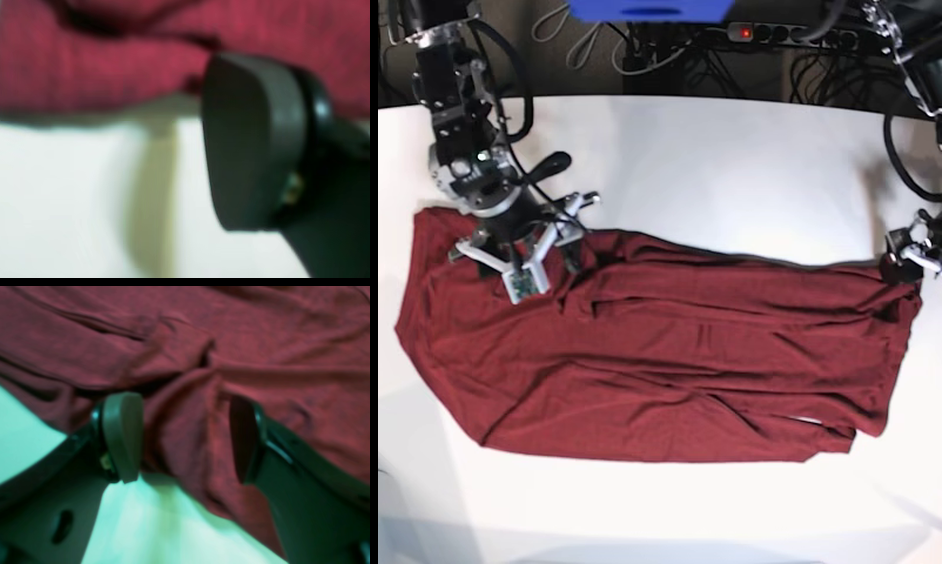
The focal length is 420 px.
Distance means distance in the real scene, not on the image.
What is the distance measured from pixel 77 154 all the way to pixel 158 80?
0.117 ft

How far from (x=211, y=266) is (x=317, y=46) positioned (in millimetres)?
83

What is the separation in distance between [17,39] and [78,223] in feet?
0.201

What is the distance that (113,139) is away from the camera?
13.5 cm

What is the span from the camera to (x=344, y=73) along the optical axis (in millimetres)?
152

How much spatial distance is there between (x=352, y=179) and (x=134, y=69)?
77mm

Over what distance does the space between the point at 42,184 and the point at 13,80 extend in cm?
3.3

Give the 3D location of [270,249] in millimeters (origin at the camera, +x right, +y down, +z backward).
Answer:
(29, 40, -168)

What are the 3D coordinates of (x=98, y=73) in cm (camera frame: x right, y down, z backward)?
(-2.7, -2.1, -12.7)

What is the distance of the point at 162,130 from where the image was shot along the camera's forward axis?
14.3 centimetres

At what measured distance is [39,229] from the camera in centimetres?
12.6

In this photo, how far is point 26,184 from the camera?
4.83 inches

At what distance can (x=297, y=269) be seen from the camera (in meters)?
0.174

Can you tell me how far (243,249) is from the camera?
0.163 meters

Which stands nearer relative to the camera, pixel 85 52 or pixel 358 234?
pixel 358 234

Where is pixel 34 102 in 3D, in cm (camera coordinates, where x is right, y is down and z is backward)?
(-4.5, -1.1, -11.9)

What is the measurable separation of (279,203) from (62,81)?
0.071 meters

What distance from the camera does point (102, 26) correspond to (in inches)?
5.03

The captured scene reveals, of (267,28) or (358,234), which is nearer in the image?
(358,234)

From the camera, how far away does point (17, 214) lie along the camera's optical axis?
0.401ft

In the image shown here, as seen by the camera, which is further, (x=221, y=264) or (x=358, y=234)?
(x=221, y=264)
